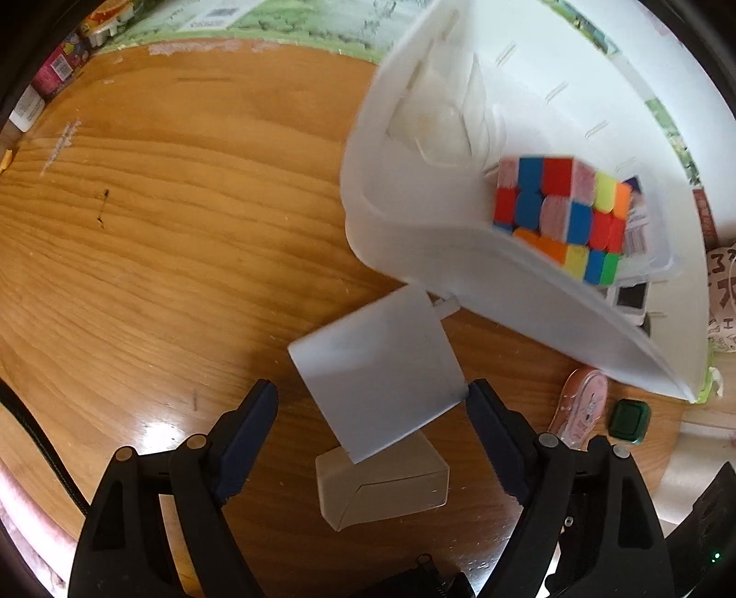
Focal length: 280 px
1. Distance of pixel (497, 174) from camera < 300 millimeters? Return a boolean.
True
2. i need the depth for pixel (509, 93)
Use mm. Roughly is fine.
Roughly 158 millimeters from the viewpoint.
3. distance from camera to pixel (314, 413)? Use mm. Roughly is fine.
It's roughly 120 millimeters from the lens.
